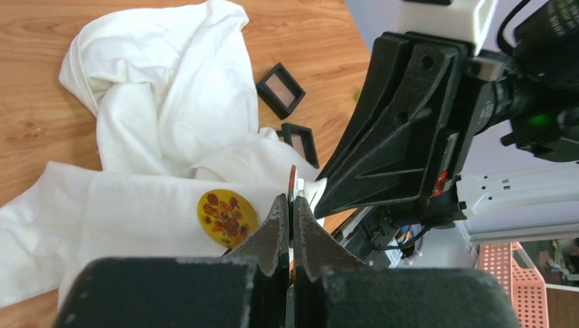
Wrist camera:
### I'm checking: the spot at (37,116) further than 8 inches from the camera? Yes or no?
Yes

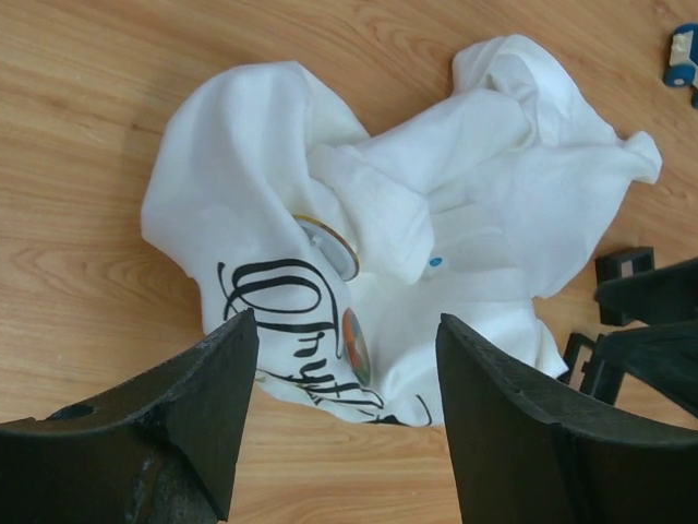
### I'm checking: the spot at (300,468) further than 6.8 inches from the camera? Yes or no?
Yes

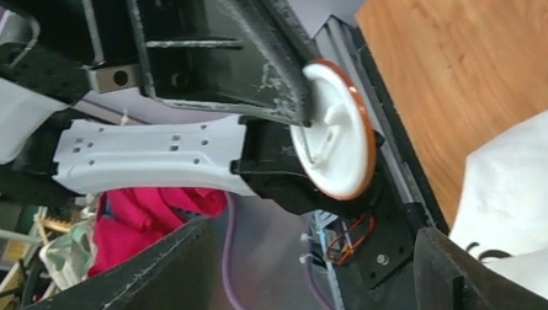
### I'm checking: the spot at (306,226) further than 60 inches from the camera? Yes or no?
No

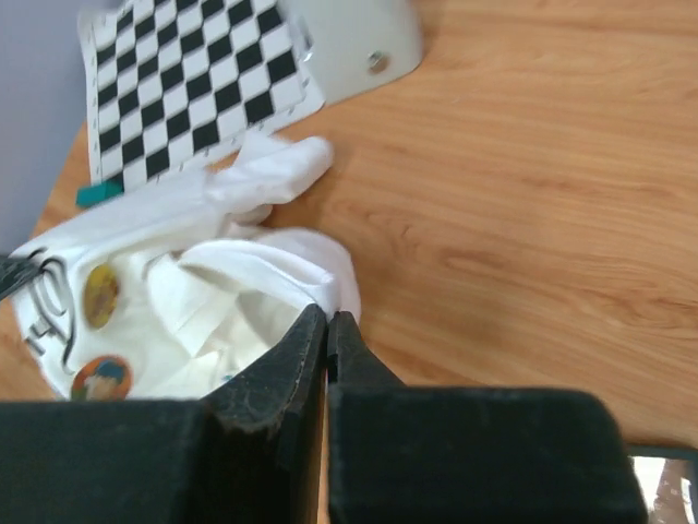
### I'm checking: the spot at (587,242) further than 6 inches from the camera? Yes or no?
Yes

